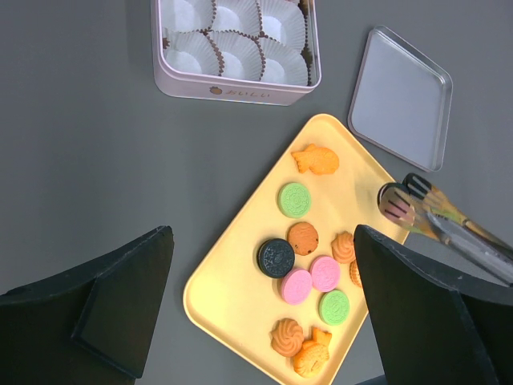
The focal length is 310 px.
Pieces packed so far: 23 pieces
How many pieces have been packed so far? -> 23 pieces
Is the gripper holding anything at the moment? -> No, its two dark fingers are apart and don't appear to be holding anything.
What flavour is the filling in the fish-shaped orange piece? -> I can't tell what filling, if any, is inside it from a photo.
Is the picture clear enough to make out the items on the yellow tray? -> Yes, the image is reasonably sharp and evenly lit, so the items on the tray are easy to make out.
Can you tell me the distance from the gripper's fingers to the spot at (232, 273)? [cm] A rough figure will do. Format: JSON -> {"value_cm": 22}
